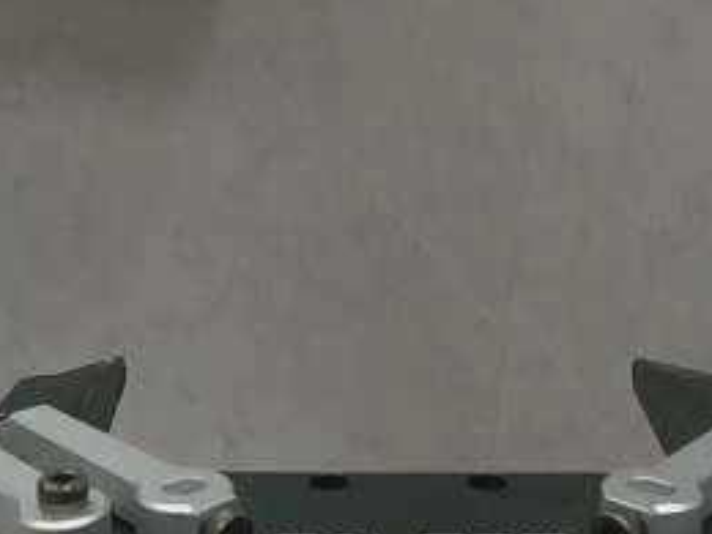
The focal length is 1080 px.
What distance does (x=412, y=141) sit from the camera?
2.018 ft

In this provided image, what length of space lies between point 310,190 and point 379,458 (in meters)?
0.171

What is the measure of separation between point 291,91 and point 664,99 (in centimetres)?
22.1

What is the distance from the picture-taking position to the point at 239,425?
644 mm

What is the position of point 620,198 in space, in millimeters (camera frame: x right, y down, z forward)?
(157, -42, 642)

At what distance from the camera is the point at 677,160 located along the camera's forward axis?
25.20 inches

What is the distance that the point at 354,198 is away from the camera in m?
0.619

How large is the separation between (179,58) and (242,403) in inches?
8.09

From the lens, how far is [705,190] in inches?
25.48

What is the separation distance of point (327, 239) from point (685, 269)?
221 mm

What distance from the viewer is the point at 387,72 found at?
0.602 m

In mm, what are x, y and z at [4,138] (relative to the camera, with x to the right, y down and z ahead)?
(-193, -71, 578)

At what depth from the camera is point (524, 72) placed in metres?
0.614

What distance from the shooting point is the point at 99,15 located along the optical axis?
22.40 inches

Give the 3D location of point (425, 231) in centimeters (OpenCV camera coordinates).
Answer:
(4.0, -2.2, 63.1)

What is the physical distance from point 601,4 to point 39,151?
330mm

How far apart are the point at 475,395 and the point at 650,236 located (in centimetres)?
14.2

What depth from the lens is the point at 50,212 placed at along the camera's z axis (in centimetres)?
59.3
